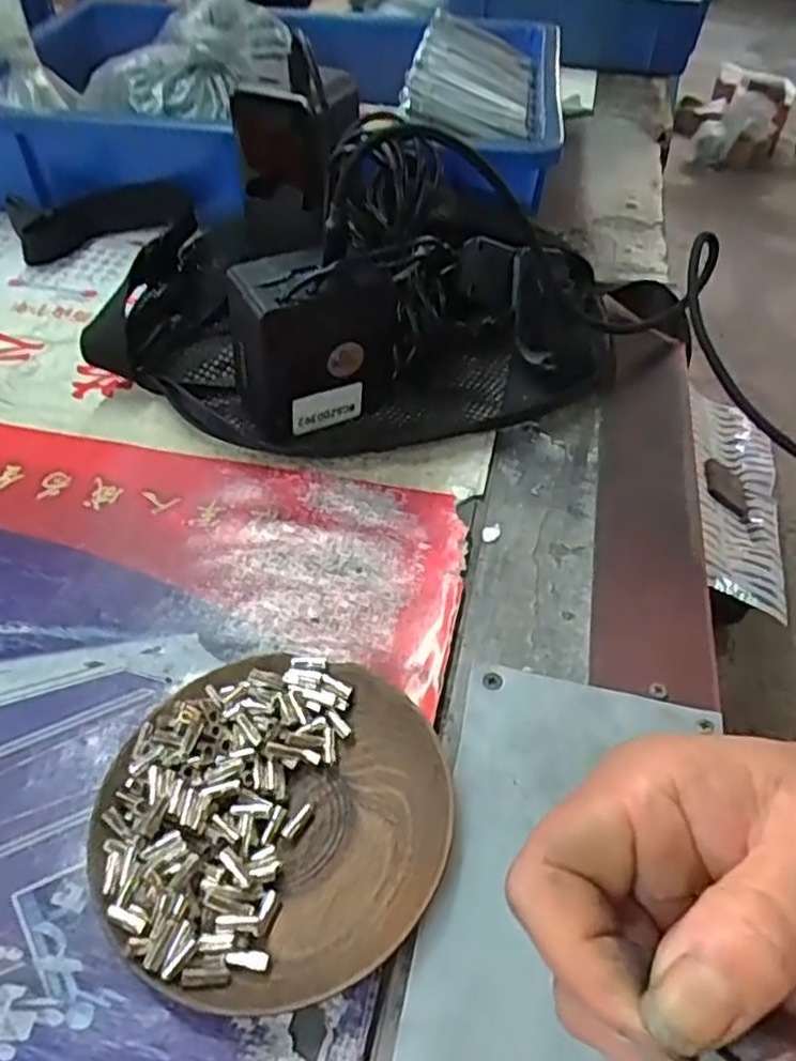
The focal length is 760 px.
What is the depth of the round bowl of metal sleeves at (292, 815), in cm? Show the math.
Edge pixels: (88, 836), (452, 836)
True size ≈ 12.4 cm
Apparent size = 452 − 88 = 364 px
Distance = focal length × true size ÷ apparent size = 760 × 12.4 ÷ 364 = 25.9 cm
